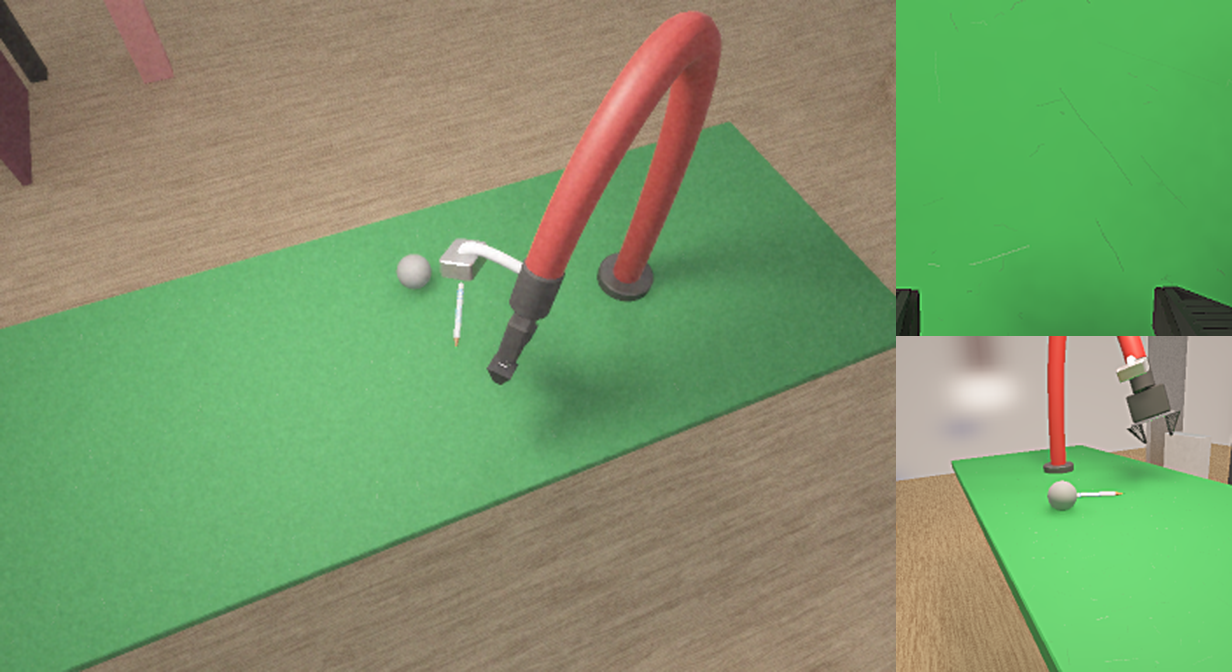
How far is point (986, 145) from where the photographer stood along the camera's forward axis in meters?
0.260

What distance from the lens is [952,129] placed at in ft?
0.855

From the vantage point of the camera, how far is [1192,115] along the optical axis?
0.781 ft

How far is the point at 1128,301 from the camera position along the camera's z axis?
0.266 metres
